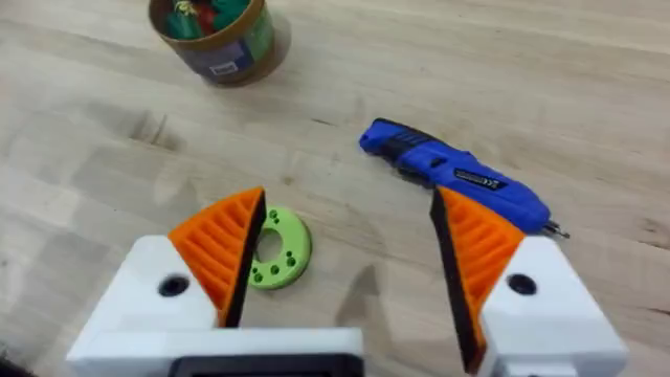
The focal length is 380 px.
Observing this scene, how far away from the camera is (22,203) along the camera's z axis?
1.629ft

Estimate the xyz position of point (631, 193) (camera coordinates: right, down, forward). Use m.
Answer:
(0.299, 0.010, 0.391)

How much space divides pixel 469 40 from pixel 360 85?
0.145 metres

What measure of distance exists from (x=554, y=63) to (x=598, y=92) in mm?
58

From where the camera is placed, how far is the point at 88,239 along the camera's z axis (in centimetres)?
46.5

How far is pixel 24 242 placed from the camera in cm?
47.8

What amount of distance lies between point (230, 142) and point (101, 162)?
177 mm

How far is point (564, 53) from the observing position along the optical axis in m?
0.450

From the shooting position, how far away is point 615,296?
35.7cm

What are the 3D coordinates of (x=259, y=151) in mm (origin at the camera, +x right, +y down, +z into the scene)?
(-99, -39, 470)

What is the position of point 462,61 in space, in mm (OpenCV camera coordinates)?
(149, -149, 466)

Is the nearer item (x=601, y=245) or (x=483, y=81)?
(x=601, y=245)

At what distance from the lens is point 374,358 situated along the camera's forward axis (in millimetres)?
375

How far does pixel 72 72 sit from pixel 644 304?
0.741 m

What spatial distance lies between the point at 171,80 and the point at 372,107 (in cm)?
27.8

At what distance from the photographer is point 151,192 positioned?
474mm

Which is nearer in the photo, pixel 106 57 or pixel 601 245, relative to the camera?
pixel 601 245

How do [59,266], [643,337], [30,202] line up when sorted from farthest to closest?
1. [30,202]
2. [59,266]
3. [643,337]

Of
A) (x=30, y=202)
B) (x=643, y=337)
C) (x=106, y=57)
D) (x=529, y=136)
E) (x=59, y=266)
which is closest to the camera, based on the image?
(x=643, y=337)

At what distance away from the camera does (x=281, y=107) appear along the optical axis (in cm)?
48.3

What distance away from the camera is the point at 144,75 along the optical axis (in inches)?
20.79

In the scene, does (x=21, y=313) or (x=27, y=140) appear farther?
(x=27, y=140)

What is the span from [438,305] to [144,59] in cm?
50.0
